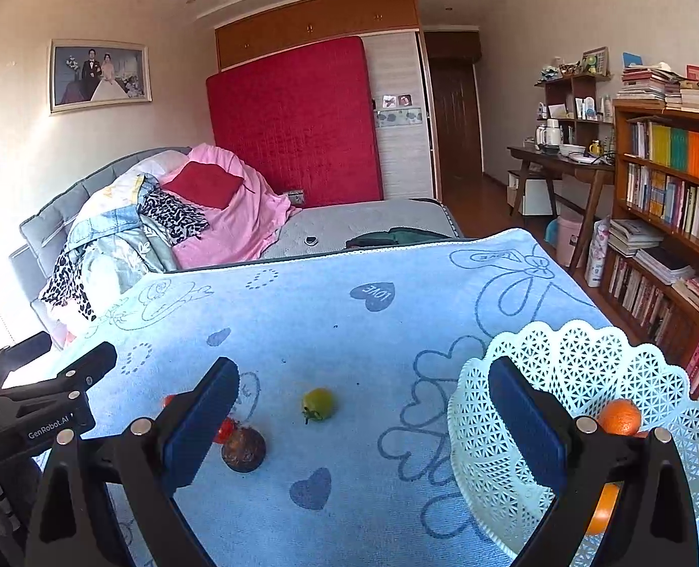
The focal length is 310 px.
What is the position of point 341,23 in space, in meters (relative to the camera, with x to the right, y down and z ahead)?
(-0.120, -2.771, 2.479)

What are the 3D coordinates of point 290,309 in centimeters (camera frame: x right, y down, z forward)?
(-8.0, 3.5, 42.2)

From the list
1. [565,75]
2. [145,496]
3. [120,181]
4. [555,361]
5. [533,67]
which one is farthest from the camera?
[533,67]

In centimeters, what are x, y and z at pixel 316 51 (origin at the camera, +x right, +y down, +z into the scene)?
(-35.3, -229.7, 246.2)

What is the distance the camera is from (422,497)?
0.174 metres

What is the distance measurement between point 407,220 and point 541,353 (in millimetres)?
1615

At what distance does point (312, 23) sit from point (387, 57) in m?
0.957

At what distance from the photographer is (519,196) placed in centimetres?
234.6

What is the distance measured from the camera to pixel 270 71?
2.637 metres

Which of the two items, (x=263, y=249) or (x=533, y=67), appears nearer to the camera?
(x=263, y=249)

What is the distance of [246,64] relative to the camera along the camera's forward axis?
8.687ft

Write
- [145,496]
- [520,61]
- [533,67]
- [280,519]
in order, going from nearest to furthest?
[145,496] → [280,519] → [533,67] → [520,61]

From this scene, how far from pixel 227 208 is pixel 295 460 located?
1.601m

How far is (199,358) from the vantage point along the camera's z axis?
0.346 meters

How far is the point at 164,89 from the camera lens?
83.33 inches

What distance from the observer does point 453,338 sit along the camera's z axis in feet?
1.030

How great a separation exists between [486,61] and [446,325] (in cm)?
500.0

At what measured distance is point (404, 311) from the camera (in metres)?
0.374

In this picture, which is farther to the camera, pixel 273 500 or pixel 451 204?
pixel 451 204

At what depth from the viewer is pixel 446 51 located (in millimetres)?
3650

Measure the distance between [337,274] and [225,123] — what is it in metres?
3.278

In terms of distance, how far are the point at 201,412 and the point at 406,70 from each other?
11.588 feet

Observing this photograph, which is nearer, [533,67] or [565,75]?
[565,75]
